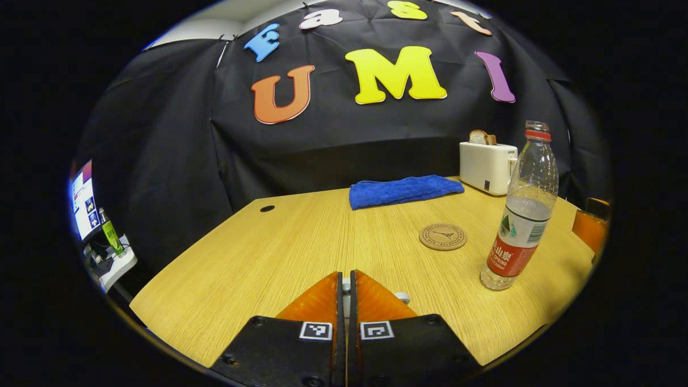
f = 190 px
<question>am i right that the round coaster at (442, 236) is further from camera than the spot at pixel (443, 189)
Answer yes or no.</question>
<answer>no</answer>
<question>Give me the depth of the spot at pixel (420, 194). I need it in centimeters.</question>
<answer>47.9</answer>
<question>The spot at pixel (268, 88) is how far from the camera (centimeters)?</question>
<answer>64.0</answer>
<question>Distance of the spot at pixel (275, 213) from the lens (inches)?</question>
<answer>21.2</answer>
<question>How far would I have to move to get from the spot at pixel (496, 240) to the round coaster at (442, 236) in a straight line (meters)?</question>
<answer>0.141</answer>
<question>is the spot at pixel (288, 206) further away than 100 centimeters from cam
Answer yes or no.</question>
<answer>no</answer>
